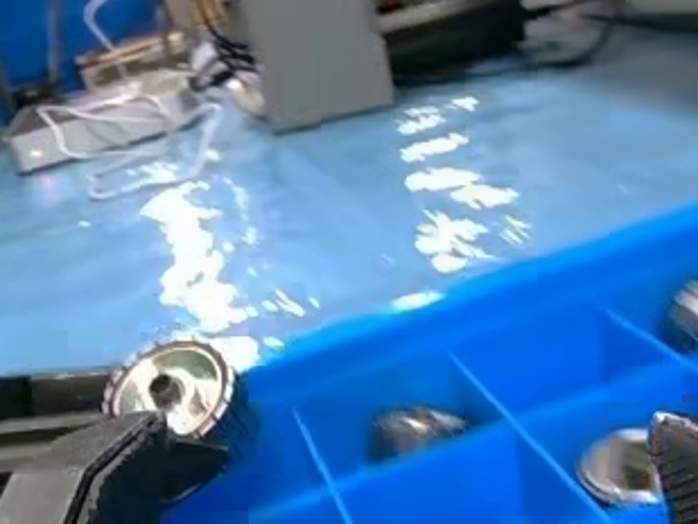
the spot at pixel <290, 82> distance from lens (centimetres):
83.1
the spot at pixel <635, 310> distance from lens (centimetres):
30.6
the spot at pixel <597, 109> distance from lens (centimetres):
67.4
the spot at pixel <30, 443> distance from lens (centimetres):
18.1
